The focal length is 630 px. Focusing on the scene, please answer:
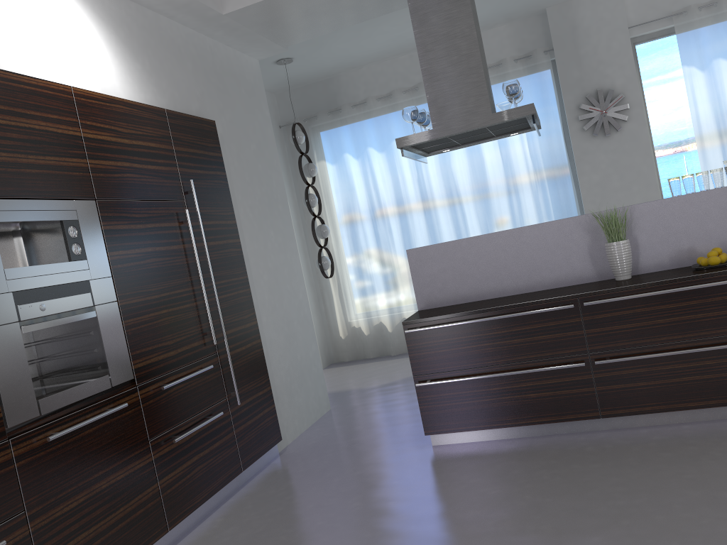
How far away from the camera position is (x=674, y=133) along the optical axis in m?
6.72

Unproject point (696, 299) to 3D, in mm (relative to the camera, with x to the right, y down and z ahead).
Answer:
(1874, 154, 3540)

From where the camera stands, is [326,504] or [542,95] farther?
[542,95]

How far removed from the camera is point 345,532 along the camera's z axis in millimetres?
3145

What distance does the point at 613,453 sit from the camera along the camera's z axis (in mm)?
3442

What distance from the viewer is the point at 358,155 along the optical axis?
7589mm

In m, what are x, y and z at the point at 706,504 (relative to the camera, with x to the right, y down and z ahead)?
(1.47, 1.00, 2.70)

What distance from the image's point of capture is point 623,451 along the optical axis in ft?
11.3

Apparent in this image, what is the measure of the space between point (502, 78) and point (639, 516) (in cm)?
539

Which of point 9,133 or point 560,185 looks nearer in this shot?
point 9,133

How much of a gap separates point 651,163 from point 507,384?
3.85 metres

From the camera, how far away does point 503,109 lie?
495 centimetres

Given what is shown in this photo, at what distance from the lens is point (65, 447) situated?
2.82 meters

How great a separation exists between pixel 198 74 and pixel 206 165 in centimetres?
75

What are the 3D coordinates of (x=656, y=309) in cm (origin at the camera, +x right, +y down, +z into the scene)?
(168, 21, 361)

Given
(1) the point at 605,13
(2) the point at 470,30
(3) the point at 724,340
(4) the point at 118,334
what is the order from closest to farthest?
1. (4) the point at 118,334
2. (3) the point at 724,340
3. (2) the point at 470,30
4. (1) the point at 605,13

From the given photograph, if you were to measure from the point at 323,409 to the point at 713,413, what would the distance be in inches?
122

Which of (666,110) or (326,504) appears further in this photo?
(666,110)

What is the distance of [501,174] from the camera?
7095 mm

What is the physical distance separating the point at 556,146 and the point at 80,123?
5127 mm

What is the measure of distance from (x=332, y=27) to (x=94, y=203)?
2.77 meters

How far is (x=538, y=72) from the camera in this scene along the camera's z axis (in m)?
6.86

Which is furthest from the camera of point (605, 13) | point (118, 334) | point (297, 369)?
point (605, 13)
